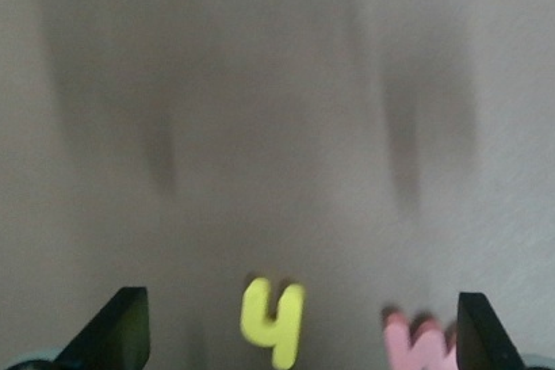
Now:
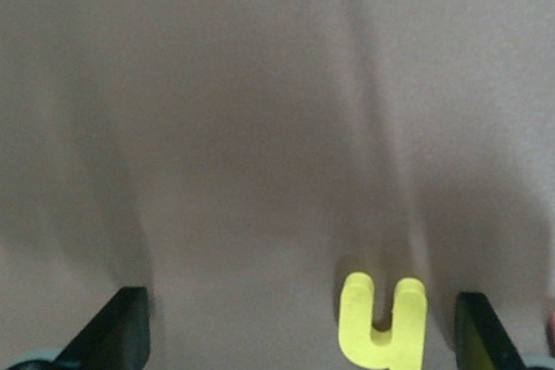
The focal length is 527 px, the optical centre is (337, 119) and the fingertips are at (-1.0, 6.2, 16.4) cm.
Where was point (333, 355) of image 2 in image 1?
[234, 335]
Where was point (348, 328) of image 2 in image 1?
[247, 317]
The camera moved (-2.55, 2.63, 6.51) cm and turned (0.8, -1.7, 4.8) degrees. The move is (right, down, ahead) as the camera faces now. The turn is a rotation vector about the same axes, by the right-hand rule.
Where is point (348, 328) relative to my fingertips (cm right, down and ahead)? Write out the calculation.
In image 1: (247, 317)
Lens distortion: small
Corrected for the turn = (247, 317) rotated by (-0.8, 1.7, -4.8) degrees = (280, 331)
Shift in x = 280 - 348 = -68 px
Pixels from centre = 280 - 337 = -57 px
Depth = (focal length * move right - pixels from centre * move ahead) / shift = (527 * (-2.55) - (-57) * 6.51) / (-68) = (-1343.85 - (-371.07)) / (-68) = -972.78 / (-68) = 14.3 cm
Right of the camera = (x - centre x) * depth / focal length = (348 - 337) * 14.3 / 527 = 0.3 cm
Down from the camera = (y - centre y) * depth / focal length = (328 - 119) * 14.3 / 527 = 5.7 cm
Offset = (right, down, depth) - fingertips = (0.3, 5.7, 14.3) - (-1.0, 6.2, 16.4) = (1.3, -0.5, -2.1) cm
Is that point where the fingertips would close? yes
